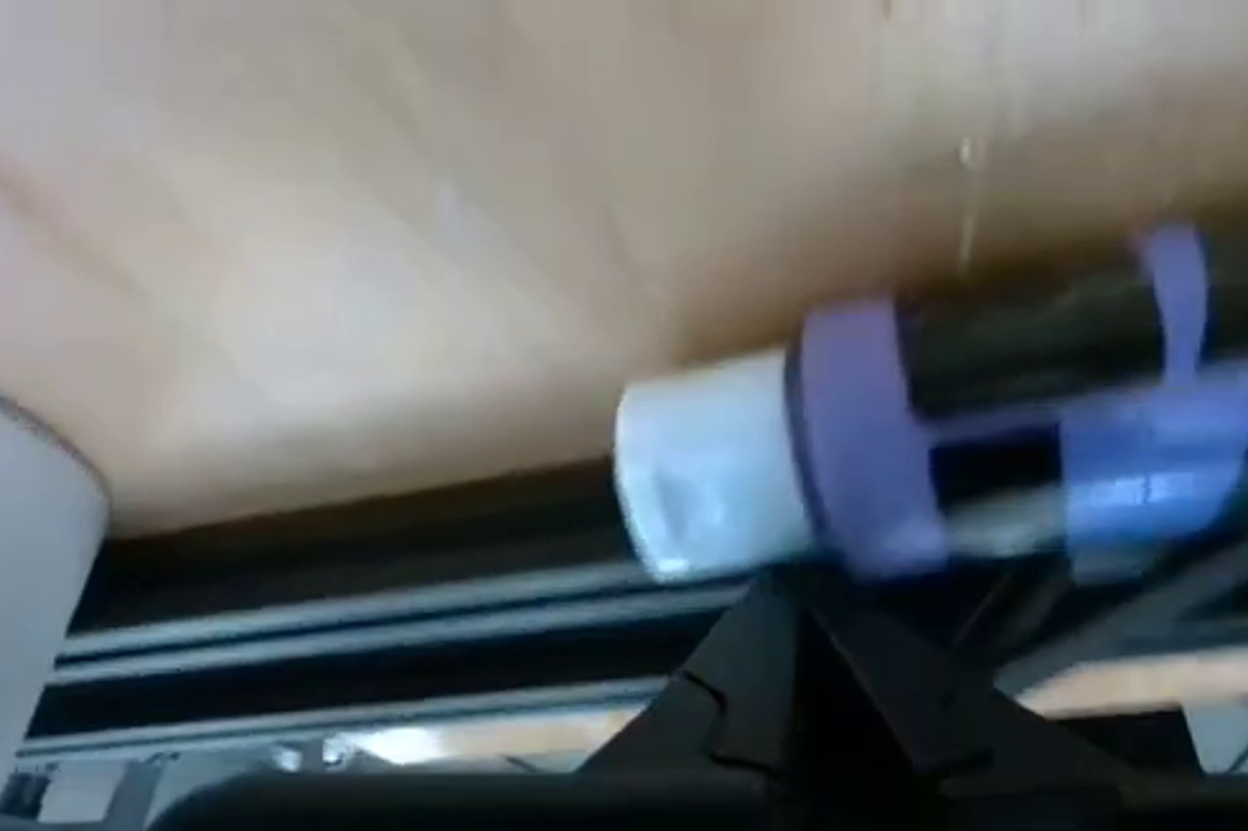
If the white cap at (712, 494) rolls and bumps the purple-capped bottle at (1198, 377), does the purple-capped bottle at (1198, 377) get pushed left or right as the camera sees it?

Right

If the image were flipped vertically, which would be further left, the purple-capped bottle at (1198, 377) or the white cap at (712, 494)?

The white cap

